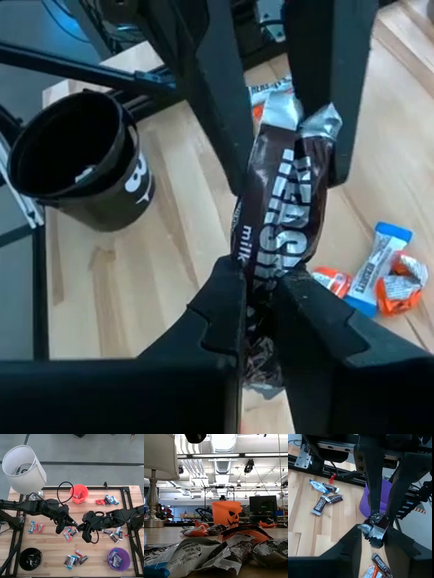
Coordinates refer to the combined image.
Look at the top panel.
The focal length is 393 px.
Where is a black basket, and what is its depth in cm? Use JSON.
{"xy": [80, 158], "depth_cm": 50.6}
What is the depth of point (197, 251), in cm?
44.5
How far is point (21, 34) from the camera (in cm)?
242.9
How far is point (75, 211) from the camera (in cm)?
44.2
